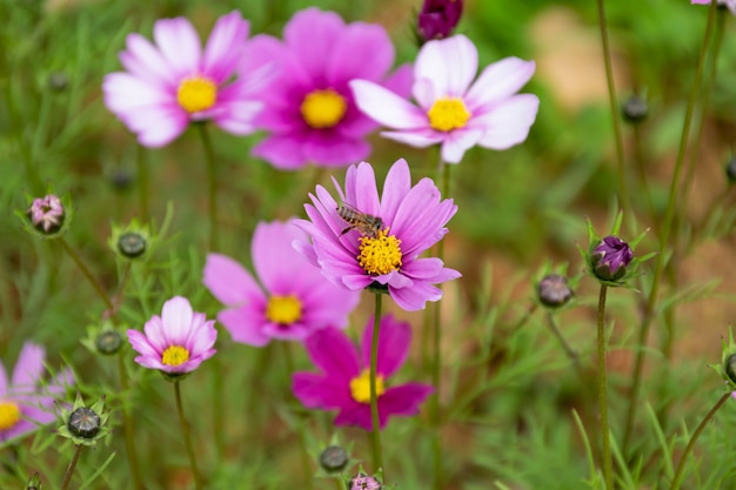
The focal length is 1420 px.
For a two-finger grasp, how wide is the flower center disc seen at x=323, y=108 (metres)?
0.015 m
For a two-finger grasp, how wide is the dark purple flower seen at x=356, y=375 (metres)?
0.056 m
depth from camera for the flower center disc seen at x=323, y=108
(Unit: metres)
0.536 m
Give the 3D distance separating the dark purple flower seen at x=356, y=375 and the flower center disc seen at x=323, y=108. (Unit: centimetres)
11.1 cm
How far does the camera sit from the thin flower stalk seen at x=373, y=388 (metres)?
0.413 m
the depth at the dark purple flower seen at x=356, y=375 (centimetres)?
48.3 cm
